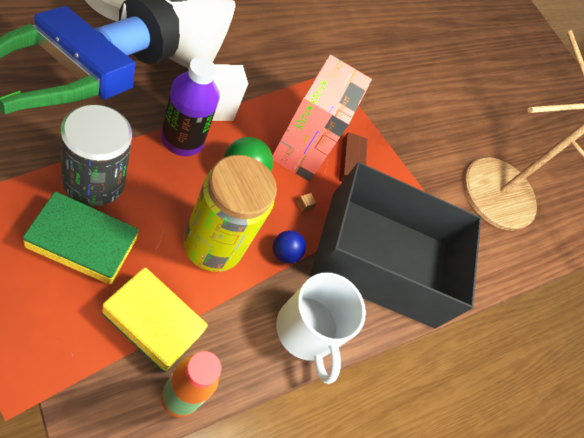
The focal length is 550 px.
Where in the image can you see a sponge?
(81, 237)

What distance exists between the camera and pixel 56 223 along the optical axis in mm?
620

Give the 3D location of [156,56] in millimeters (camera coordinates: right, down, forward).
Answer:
(-177, -213, 722)

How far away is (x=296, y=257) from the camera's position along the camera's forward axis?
27.44 inches

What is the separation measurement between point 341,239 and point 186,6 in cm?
37.0

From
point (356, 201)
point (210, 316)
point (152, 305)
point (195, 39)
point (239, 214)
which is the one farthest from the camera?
point (356, 201)

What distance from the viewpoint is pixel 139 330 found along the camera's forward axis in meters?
0.589

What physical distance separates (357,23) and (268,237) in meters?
0.493

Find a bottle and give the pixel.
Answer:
(190,109)

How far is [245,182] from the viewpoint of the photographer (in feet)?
1.887

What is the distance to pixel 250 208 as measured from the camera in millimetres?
563

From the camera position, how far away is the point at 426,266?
795mm

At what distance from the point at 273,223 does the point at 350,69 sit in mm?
229

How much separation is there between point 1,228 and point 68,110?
0.614 ft

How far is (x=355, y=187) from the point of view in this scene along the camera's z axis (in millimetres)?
774

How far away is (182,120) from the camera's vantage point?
26.97 inches

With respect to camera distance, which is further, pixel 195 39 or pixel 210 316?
pixel 195 39

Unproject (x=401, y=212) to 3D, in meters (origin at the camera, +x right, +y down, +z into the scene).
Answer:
(0.157, -0.009, 0.793)

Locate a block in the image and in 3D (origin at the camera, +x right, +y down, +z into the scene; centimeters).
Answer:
(306, 202), at (2.0, -2.2, 75.8)

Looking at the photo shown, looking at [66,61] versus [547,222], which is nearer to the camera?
[66,61]
